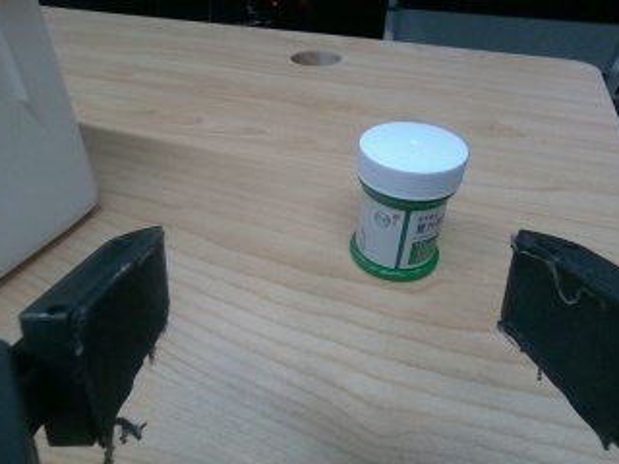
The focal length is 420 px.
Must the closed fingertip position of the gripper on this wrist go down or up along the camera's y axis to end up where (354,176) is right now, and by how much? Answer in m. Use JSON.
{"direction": "up", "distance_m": 0.038}

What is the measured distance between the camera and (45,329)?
0.06m

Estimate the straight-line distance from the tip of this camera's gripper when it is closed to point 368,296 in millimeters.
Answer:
66

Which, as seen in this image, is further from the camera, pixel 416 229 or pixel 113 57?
pixel 113 57

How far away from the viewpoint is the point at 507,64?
400 millimetres

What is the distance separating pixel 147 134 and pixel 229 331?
0.596 ft

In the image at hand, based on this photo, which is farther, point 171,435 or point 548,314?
point 171,435

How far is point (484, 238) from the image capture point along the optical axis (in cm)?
20.3

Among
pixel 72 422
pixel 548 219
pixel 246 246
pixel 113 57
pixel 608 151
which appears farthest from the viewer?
pixel 113 57

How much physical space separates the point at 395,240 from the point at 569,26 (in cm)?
148.5

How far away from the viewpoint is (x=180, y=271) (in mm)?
181

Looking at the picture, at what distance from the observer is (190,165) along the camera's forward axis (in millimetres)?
252

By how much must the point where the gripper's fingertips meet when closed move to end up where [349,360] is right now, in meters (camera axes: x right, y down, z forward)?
(0.009, 0.039, 0.036)

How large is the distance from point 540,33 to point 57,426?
1603 millimetres

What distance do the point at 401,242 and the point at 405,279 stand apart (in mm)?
19

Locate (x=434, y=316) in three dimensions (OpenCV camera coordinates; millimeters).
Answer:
(48, 33, 165)

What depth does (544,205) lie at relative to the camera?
0.735 feet

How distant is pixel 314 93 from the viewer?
340mm

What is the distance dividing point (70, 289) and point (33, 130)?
133 millimetres

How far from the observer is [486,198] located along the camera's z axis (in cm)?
22.9

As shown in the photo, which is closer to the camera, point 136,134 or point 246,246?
point 246,246

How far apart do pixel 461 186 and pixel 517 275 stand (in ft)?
0.52

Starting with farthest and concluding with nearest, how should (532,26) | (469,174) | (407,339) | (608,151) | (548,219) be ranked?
(532,26)
(608,151)
(469,174)
(548,219)
(407,339)

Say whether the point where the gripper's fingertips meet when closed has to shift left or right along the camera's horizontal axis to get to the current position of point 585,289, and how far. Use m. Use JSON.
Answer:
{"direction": "right", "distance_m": 0.042}

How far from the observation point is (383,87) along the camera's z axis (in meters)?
0.35

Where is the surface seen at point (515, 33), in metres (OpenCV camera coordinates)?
(0.650, -0.627, 1.345)

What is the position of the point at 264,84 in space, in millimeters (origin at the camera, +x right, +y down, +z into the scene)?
(-39, -126, 356)
